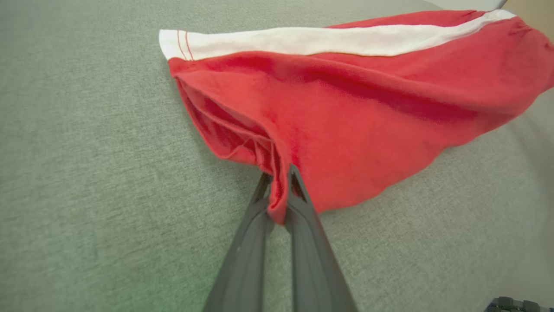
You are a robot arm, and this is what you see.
| point-to-point distance point x=117, y=109–point x=501, y=46 (cm) | 29.9 |
| point x=428, y=190 to point x=386, y=102 dist (cm) | 7.3 |
| point x=98, y=136 vs point x=386, y=102 farther | point x=386, y=102 |
